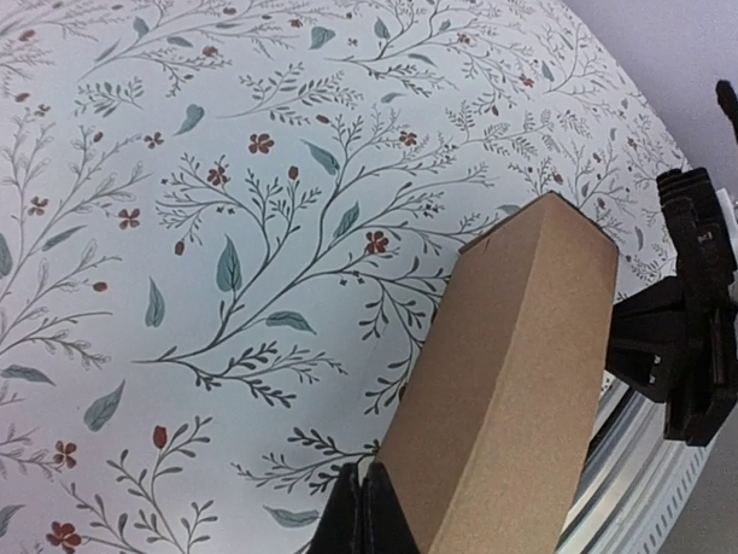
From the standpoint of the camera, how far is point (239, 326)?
0.207 m

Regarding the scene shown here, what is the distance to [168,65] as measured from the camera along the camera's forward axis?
24.0 centimetres

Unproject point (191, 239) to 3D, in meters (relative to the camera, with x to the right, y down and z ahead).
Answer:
(-0.098, -0.020, 0.212)

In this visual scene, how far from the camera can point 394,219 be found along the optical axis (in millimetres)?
258

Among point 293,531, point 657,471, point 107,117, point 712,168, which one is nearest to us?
point 293,531

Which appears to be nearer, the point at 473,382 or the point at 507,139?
the point at 473,382

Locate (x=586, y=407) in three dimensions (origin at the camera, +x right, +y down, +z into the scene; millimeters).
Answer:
(90, 54, 148)

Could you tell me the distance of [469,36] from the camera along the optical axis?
35.5 cm

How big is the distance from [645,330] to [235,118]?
27.2 cm

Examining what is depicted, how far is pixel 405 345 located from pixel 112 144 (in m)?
0.218

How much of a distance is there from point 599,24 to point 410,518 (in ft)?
2.313

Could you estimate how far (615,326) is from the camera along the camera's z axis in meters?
0.198

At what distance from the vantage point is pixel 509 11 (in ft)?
1.331

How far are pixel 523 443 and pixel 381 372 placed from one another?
0.103 meters

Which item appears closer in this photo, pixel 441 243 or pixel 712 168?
pixel 441 243

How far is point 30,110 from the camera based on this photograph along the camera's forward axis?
0.647 feet

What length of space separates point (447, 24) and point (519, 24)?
121mm

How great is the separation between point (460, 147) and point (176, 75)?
214 mm

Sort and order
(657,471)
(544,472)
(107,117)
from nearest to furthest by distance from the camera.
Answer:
(544,472)
(107,117)
(657,471)

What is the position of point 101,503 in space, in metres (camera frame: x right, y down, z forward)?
(-0.133, 0.115, 0.155)

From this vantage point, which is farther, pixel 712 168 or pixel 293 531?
pixel 712 168

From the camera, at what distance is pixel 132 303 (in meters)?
0.192

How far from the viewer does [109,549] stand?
0.148 meters
